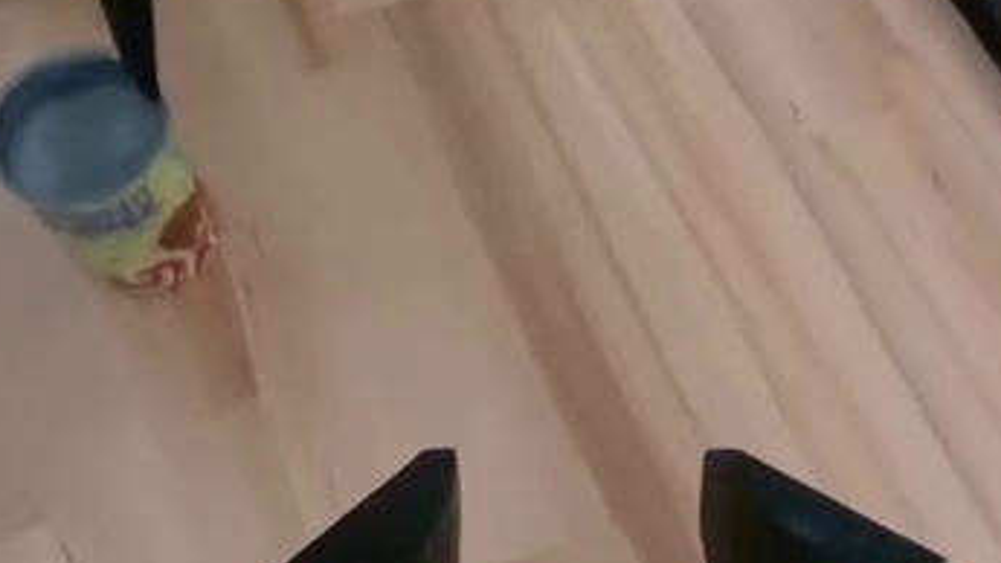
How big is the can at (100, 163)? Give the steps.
Real size ≈ 9.9 cm
Opposite edges: (19, 80), (199, 265)
Apparent size = √((199 − 19)² + (265 − 80)²) = 258 px
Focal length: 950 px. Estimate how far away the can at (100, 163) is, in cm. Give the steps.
Depth = focal length × real size ÷ apparent size = 950 × 9.9 ÷ 258 = 36.5 cm
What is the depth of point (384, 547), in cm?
7.9
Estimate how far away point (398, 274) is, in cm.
41.0
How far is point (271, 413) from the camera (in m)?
0.385
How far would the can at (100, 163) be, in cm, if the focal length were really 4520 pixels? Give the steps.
Depth = focal length × real size ÷ apparent size = 4520 × 9.9 ÷ 258 = 173.4 cm
